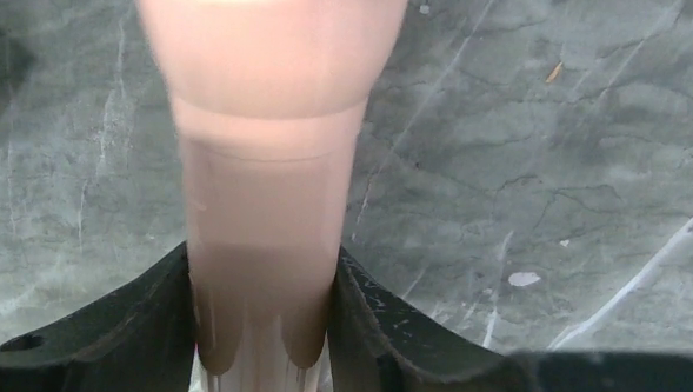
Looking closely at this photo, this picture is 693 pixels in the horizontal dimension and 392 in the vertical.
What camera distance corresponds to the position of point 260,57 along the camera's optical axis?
0.07 m

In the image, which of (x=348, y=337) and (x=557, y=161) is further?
(x=557, y=161)

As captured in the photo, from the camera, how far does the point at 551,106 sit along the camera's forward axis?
13.2 centimetres

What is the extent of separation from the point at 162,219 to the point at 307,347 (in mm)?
62

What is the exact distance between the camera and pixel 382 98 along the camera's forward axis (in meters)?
0.13

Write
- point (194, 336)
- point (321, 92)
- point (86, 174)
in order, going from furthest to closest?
point (86, 174) → point (194, 336) → point (321, 92)

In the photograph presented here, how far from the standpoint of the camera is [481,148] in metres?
0.14

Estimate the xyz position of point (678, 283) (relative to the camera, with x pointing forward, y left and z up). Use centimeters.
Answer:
(15.3, -9.2, -2.4)

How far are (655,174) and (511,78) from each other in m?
0.05

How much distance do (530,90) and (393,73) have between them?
3.4cm

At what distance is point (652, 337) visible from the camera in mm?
162

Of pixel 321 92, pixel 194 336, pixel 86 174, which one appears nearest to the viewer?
pixel 321 92

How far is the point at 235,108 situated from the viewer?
0.08 meters

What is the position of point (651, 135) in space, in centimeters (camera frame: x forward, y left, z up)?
(13.5, -7.5, 1.5)

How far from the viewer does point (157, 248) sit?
155mm

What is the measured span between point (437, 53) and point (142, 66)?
0.249 ft

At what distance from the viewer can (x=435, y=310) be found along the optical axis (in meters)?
0.16

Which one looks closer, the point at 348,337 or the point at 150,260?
the point at 348,337

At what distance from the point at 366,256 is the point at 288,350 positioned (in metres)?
0.04

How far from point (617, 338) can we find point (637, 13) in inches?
3.72

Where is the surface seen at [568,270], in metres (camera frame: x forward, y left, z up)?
(0.153, -0.063, -0.021)

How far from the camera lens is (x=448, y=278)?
6.11 inches

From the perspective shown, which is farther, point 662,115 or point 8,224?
point 8,224
